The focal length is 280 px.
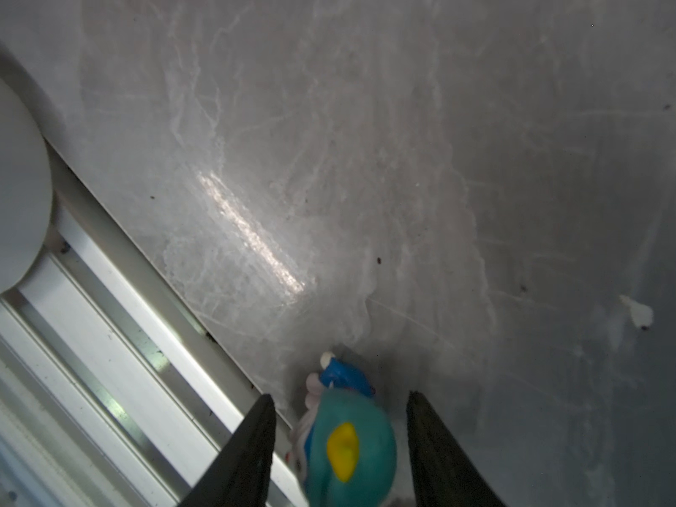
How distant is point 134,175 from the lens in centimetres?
10.5

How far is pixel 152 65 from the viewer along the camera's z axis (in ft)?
0.328

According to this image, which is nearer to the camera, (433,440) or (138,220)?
(433,440)

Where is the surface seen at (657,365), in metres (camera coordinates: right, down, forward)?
(0.111, 0.036, 0.098)

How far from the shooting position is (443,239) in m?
0.099

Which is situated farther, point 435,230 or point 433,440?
point 435,230

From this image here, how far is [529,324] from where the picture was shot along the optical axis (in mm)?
100

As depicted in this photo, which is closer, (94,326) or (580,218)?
(580,218)

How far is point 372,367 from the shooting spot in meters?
0.107

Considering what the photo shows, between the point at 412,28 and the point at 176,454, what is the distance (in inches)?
6.93

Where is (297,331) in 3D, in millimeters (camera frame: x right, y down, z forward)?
(-15, 27, 107)

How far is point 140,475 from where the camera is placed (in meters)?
0.124

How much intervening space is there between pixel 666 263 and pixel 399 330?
9.1 cm

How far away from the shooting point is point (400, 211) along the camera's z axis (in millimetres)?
99

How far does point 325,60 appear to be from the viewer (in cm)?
9.5

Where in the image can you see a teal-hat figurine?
(350, 443)

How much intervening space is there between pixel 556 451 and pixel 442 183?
101 mm

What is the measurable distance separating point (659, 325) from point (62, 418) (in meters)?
0.231
